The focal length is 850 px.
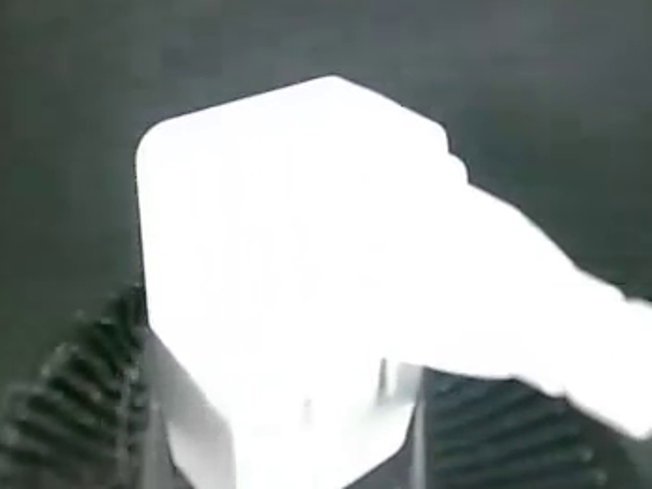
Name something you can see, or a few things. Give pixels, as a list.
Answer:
- white block-shaped socket (287,244)

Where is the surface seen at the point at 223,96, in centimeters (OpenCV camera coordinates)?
(-1.8, -2.6, 14.6)

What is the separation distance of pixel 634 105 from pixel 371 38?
47 millimetres

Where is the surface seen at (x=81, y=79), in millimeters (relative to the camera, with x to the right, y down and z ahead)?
(-42, -28, 145)

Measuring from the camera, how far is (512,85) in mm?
144

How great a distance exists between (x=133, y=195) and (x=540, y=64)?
76 millimetres

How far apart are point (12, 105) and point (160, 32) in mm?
30

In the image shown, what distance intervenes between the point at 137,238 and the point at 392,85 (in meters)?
0.056

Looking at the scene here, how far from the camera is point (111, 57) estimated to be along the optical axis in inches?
5.64

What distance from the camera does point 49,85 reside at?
0.146 metres

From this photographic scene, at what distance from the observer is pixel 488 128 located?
5.84 inches

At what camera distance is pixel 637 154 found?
0.150 metres

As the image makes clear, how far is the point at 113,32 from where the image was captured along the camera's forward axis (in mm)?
141

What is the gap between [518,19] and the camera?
13.8 centimetres

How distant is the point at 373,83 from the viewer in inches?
5.70
